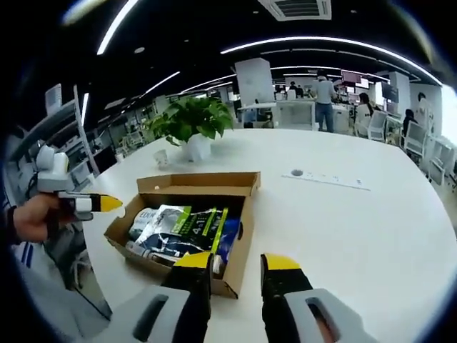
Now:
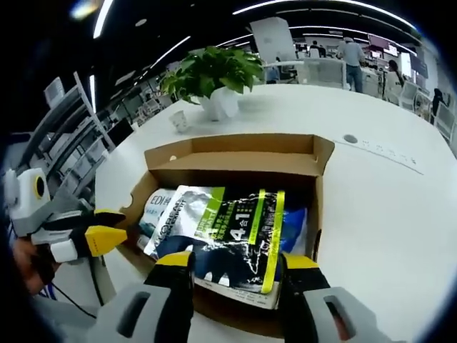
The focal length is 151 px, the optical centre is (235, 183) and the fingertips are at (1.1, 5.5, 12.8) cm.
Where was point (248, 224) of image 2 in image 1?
[203, 225]
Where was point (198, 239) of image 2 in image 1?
[171, 235]
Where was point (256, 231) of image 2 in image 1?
[207, 229]
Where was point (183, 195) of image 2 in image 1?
[163, 211]
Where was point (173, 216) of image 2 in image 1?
[156, 224]
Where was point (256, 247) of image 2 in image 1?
[207, 238]
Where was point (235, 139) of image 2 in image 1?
[203, 176]
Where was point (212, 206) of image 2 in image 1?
[182, 217]
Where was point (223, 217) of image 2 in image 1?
[188, 223]
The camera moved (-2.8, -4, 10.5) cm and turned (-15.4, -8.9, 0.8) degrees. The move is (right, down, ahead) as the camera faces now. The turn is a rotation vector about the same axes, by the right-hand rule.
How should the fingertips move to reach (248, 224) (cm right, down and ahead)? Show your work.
In image 1: (203, 225)
Lens distortion: small
With the camera's turn undone = (203, 225) rotated by (15.4, 8.9, -0.8) degrees = (228, 183)
Parallax in y = 183 - 224 = -41 px
Pixels from centre = 183 - 183 = 0 px
Depth = (focal length * move down - pixels from centre * move ahead) / parallax = (151 * (-4) - 0 * 10.5) / (-41) = (-604 - 0) / (-41) = -604 / (-41) = 14.7 cm
Right of the camera = (x - centre x) * depth / focal length = (248 - 235) * 14.7 / 151 = 1.3 cm
Down from the camera = (y - centre y) * depth / focal length = (224 - 183) * 14.7 / 151 = 4.0 cm
Offset = (right, down, depth) - fingertips = (1.3, 4.0, 14.7) - (1.1, 5.5, 12.8) = (0.2, -1.5, 1.9) cm
Between the fingers? no
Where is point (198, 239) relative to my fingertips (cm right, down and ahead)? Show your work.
In image 1: (171, 235)
Lens distortion: too large to triangulate
Depth by eye ≈ 15.6 cm
Right of the camera ≈ -4.2 cm
Down from the camera ≈ 6.2 cm
Offset = (right, down, depth) - fingertips = (-4.2, 6.2, 15.6) - (1.1, 5.5, 12.8) = (-5.3, 0.7, 2.8) cm
Between the fingers? no
